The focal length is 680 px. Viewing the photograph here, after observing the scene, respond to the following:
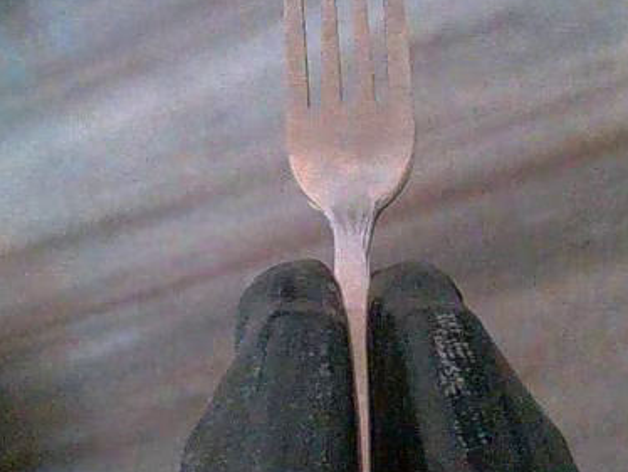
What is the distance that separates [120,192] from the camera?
0.702ft

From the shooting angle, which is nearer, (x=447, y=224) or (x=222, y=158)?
(x=447, y=224)

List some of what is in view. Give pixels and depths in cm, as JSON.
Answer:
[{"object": "fork", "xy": [348, 125], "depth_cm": 12.4}]

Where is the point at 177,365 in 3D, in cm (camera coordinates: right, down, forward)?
(-3.1, 2.9, 15.3)

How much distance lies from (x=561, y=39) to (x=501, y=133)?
0.040 meters

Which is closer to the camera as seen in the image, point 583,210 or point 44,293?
point 583,210

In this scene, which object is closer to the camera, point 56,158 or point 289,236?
point 289,236

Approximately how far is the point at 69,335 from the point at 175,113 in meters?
0.095

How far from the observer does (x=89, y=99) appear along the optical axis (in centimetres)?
27.1

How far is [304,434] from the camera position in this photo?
0.061m

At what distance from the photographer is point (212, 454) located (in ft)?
0.202

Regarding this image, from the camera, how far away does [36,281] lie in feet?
0.639

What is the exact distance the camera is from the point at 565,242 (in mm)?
140

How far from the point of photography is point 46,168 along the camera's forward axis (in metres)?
0.243

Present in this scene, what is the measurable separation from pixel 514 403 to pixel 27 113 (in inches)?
10.55

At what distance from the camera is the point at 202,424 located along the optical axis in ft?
0.221

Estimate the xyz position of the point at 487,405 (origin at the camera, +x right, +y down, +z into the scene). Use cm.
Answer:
(1.6, 1.6, 6.5)

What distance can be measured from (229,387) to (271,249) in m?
0.100
